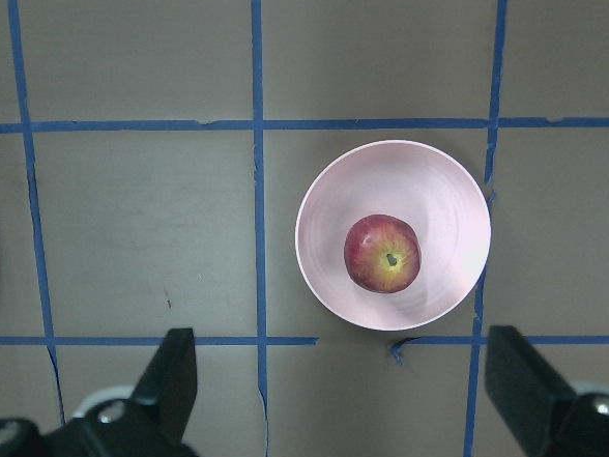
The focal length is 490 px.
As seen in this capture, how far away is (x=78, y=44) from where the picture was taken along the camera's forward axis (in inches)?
18.63

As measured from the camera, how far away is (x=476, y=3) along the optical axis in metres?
0.46

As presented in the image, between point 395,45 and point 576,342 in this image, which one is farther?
point 576,342

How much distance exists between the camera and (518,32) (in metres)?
0.47

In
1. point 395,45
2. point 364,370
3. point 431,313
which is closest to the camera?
point 395,45

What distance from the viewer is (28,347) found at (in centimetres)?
54.2

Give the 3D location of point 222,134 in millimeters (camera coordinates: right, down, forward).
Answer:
(-84, -96, 491)

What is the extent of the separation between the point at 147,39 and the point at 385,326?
1.229ft

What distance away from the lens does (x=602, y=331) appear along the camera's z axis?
1.754 ft

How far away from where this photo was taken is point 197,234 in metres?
0.51

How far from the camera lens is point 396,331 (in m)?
0.54

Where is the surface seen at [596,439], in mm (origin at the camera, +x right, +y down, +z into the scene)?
(52, 37, 86)

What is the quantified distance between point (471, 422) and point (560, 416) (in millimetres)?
506

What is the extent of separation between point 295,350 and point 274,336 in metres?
0.03

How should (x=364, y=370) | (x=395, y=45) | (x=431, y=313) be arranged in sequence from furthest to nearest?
1. (x=364, y=370)
2. (x=431, y=313)
3. (x=395, y=45)

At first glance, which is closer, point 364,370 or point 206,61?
point 206,61

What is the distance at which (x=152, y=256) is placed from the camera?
1.701ft

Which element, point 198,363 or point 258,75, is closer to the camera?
point 258,75

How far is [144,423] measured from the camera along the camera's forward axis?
0.10m

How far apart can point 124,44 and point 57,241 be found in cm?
21.8

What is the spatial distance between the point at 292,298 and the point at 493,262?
0.717 ft

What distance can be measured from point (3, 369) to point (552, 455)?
61.6 centimetres

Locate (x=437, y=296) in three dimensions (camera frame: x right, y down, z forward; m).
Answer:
(0.140, 0.072, 0.510)
